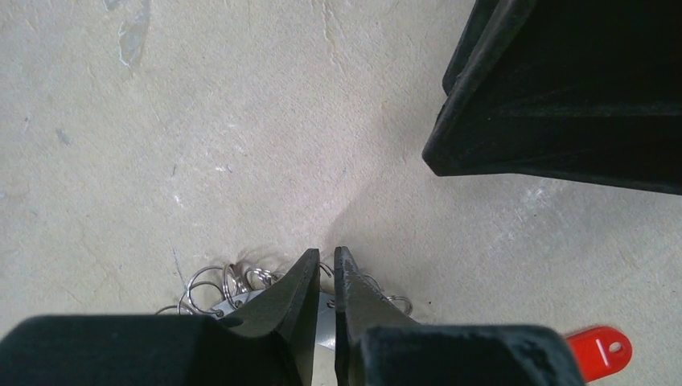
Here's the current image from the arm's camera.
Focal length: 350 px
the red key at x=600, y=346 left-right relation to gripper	right
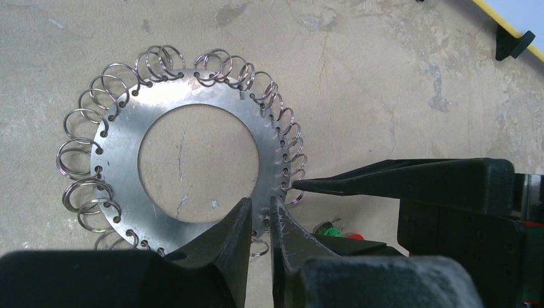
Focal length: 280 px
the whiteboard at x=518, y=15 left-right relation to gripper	right
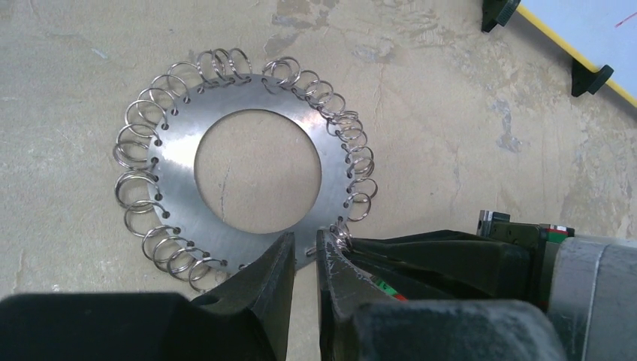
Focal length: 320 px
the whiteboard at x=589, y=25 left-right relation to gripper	right
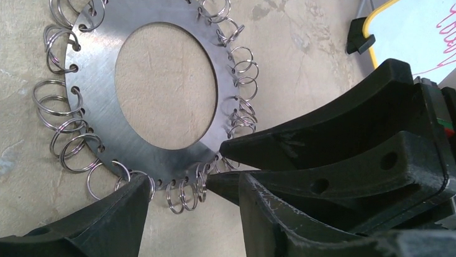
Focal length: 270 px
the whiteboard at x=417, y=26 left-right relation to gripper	right
